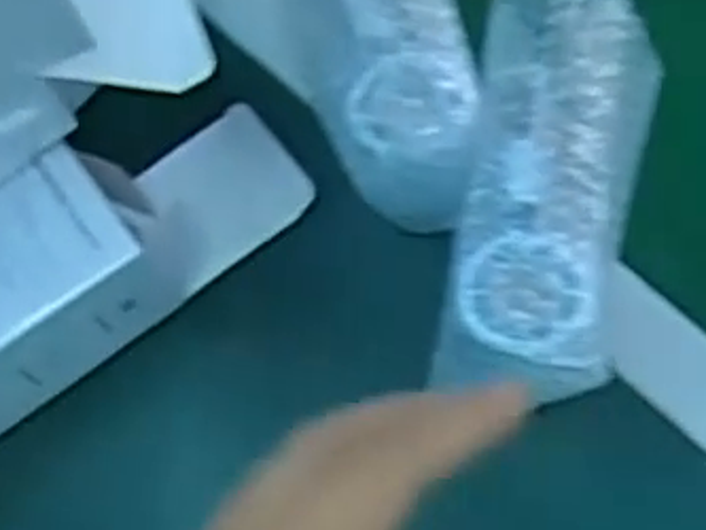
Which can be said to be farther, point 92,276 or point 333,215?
point 333,215

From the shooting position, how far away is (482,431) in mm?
293

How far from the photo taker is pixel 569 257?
0.531 meters

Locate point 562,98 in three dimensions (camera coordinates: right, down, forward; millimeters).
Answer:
(94, -74, 564)

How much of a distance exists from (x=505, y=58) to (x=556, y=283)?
0.120m

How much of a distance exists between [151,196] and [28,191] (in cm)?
6.4

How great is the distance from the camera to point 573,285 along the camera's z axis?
1.723 ft

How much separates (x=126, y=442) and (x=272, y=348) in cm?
8.3

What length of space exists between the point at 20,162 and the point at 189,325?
0.366ft

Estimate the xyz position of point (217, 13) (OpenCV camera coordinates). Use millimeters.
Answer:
(-67, -125, 645)

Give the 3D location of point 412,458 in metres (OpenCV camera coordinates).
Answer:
(0.013, 0.044, 0.283)

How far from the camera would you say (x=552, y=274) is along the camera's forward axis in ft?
1.735

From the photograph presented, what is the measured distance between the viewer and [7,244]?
0.560m

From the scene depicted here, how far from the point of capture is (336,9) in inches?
23.87

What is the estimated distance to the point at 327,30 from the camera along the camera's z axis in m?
0.609

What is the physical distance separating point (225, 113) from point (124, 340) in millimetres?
126

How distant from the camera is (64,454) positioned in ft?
1.993

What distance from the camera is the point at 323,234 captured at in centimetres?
61.1

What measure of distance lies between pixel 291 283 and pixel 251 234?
3.0 cm

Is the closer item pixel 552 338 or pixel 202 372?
pixel 552 338

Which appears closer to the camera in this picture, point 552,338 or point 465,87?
point 552,338
